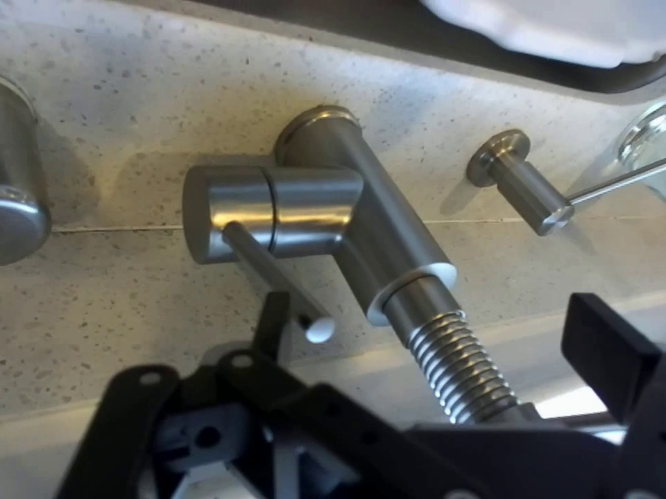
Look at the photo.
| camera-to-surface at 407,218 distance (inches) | 9.5 |
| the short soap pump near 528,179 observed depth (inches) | 14.3 |
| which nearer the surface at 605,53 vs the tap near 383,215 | tap near 383,215 |
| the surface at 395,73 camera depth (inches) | 11.2 |
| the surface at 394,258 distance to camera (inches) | 9.0 |
